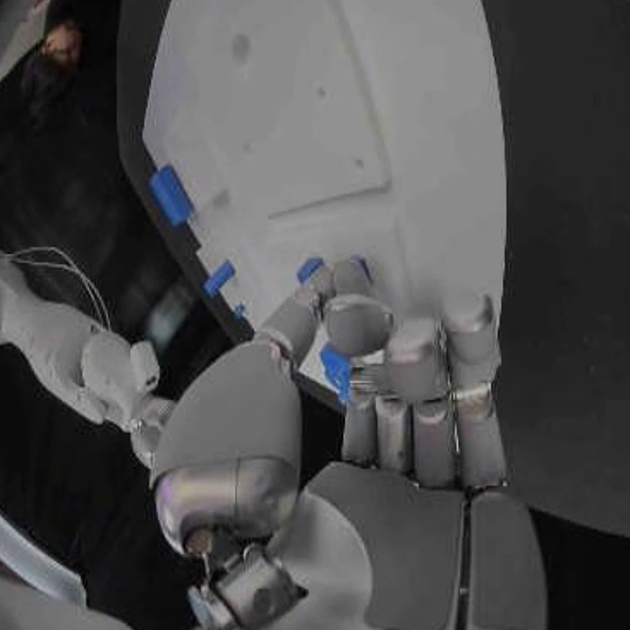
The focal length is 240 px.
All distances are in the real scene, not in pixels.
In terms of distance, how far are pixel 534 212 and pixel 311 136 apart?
104 mm

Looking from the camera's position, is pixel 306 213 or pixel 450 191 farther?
pixel 306 213

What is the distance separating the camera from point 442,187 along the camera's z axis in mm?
83

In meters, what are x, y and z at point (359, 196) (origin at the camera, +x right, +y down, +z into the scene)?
(0.023, -0.050, 0.114)

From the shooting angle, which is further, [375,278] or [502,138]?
[375,278]

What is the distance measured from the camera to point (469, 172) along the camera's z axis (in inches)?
2.81

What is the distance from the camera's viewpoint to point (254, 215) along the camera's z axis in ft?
0.615

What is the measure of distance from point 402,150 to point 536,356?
4.60 inches

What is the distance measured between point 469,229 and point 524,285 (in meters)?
0.037

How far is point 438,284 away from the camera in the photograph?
0.111m

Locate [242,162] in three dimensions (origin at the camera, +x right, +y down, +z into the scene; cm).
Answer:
(-5.3, -8.7, 14.8)

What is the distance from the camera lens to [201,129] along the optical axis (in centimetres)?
15.9

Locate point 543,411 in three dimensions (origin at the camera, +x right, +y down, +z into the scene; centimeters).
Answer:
(15.7, 5.2, 10.2)

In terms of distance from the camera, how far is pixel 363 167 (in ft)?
0.309

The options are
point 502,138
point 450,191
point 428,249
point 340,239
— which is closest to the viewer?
point 502,138

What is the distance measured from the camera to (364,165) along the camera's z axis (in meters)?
0.093

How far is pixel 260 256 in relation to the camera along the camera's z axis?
222mm

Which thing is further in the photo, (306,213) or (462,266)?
(306,213)

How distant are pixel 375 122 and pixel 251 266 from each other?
18.8 centimetres

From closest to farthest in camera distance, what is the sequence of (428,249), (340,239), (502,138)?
(502,138), (428,249), (340,239)

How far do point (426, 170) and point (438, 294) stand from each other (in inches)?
2.19

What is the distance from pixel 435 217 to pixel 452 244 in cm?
1.4

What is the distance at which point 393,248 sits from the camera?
11.0 centimetres
